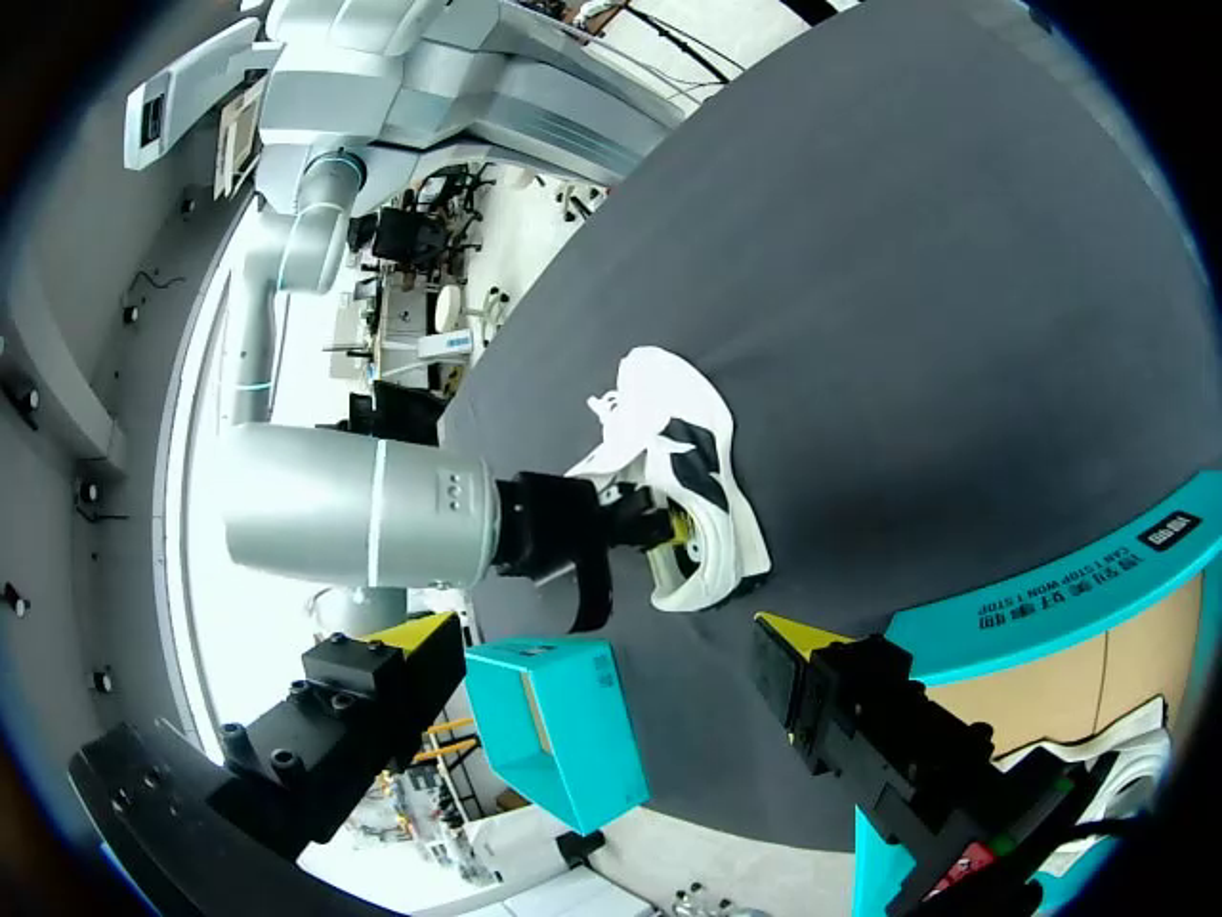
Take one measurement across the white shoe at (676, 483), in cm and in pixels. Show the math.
Actual span ~ 24.3 cm
Edges: (614, 387), (740, 583)
Span in pixels = sqrt((740 - 614)**2 + (583 - 387)**2) = 233 px
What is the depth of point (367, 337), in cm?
292.2
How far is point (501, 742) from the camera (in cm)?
71.9
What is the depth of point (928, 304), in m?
0.237
